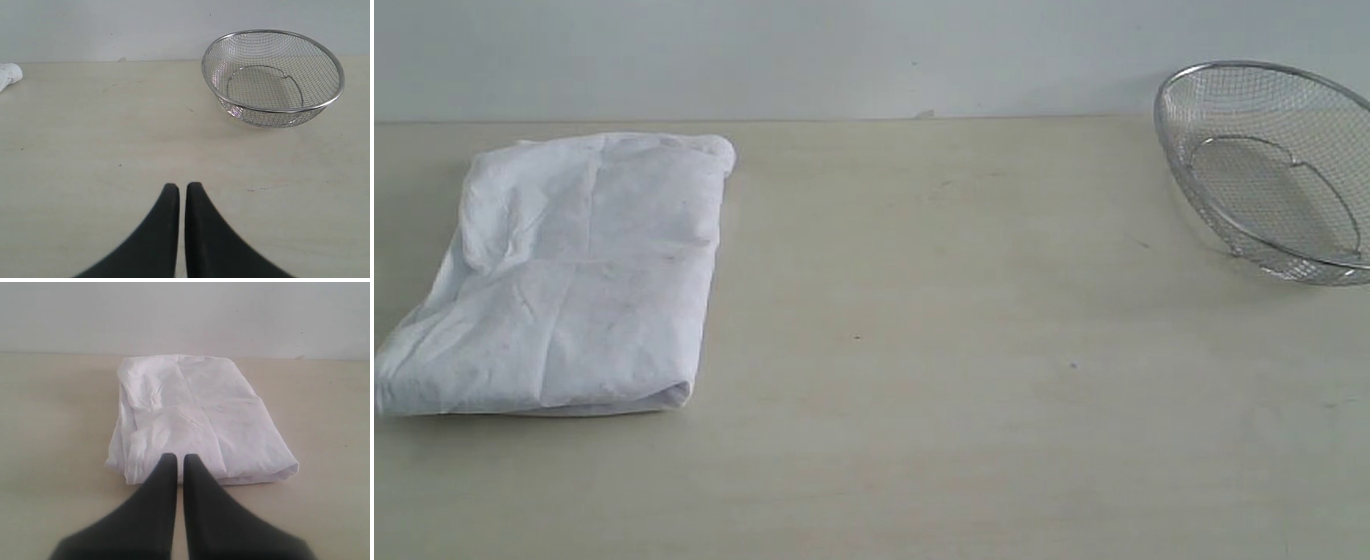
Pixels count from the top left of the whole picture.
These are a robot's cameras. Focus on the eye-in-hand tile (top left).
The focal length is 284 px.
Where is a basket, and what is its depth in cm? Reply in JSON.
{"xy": [272, 75], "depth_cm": 56.8}
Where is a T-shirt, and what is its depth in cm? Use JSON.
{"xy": [9, 74], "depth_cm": 59.7}
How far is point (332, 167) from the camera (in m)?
0.364
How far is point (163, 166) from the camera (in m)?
0.386
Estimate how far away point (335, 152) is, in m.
0.386
